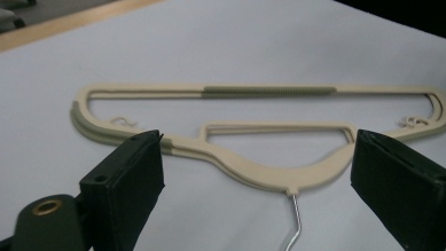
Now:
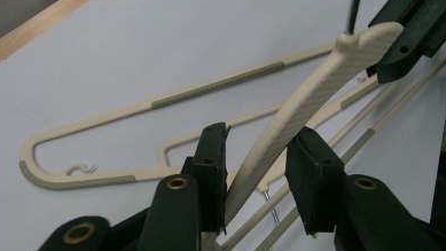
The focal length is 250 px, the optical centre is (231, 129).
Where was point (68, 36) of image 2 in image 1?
[144, 17]
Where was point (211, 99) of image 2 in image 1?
[259, 99]
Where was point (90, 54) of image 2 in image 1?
[159, 35]
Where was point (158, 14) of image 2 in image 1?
[227, 21]
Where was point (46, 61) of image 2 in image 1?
[120, 30]
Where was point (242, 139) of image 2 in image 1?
[281, 140]
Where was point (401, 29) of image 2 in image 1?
moved
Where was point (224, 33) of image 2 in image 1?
[282, 51]
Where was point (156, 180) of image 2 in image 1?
[191, 152]
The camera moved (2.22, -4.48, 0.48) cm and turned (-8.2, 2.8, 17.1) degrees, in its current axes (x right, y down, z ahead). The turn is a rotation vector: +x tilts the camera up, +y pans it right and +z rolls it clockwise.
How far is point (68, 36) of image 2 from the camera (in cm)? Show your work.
In image 1: (144, 17)
Lens distortion: small
Corrected for the turn = (144, 17) rotated by (8.2, -2.8, -17.1) degrees = (86, 5)
Shift in y = 5 − 36 = -31 px
Pixels from centre = 5 − 129 = -124 px
Depth = (focal length × move down − pixels from centre × move ahead) ÷ shift = (250 × (-4.48) − (-124) × 0.48) ÷ (-31) = (-1120 − (-59.52)) ÷ (-31) = -1060.48 ÷ (-31) = 34.2 cm
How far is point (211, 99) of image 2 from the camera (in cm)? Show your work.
In image 1: (259, 99)
Lens distortion: small
Corrected for the turn = (259, 99) rotated by (8.2, -2.8, -17.1) degrees = (232, 57)
Shift in y = 57 − 99 = -42 px
Pixels from centre = 57 − 129 = -72 px
Depth = (focal length × move down − pixels from centre × move ahead) ÷ shift = (250 × (-4.48) − (-72) × 0.48) ÷ (-42) = (-1120 − (-34.56)) ÷ (-42) = -1085.44 ÷ (-42) = 25.8 cm
